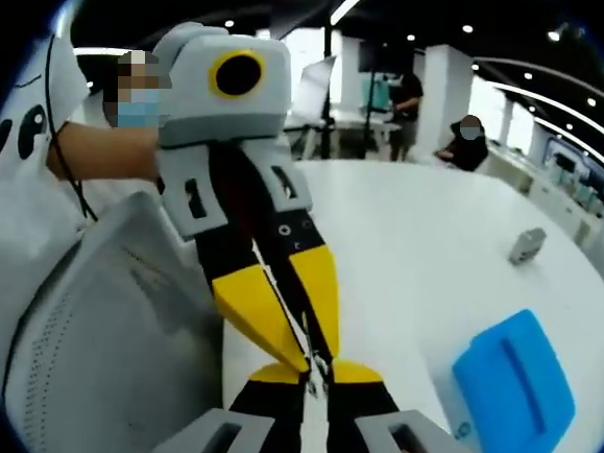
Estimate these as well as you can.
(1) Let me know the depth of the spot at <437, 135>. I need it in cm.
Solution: 276.7 cm
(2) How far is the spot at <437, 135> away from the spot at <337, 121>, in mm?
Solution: 2096 mm
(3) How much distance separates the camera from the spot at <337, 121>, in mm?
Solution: 1774 mm
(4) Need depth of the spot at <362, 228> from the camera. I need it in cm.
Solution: 37.0 cm
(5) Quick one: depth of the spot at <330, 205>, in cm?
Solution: 43.5 cm
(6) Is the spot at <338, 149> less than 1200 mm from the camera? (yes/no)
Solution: No
